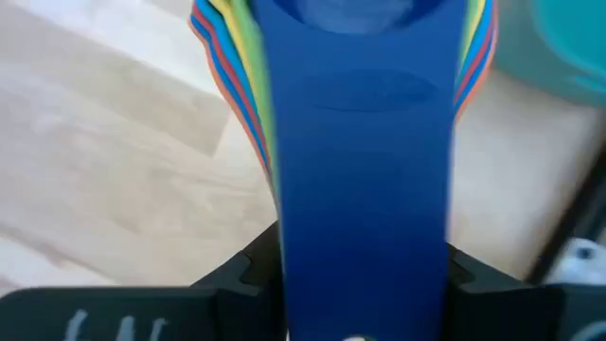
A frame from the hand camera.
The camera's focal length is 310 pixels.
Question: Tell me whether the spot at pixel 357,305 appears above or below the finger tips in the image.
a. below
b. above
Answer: a

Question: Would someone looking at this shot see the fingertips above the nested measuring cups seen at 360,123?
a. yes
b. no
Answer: b

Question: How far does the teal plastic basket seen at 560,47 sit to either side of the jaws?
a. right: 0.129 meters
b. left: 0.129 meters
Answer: a

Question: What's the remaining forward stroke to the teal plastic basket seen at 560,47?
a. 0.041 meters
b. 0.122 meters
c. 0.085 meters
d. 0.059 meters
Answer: c

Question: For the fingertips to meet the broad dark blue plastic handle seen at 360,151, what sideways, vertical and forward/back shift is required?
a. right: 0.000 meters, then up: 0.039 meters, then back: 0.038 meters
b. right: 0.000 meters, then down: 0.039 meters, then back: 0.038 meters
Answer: a

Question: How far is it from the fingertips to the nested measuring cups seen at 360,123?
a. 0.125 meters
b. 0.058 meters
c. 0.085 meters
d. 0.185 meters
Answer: b

